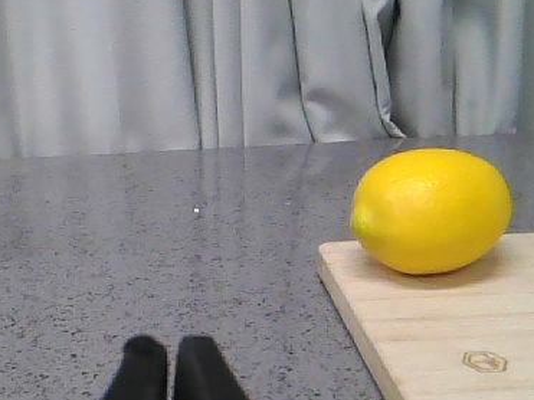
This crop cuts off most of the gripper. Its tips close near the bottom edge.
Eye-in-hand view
[request] Quick check: fingertips to the lemon, along the approach axis, how far in cm?
[reply] 22 centimeters
[request] My fingers vs the lemon: how far apart, left to right in cm?
[reply] right 13 centimeters
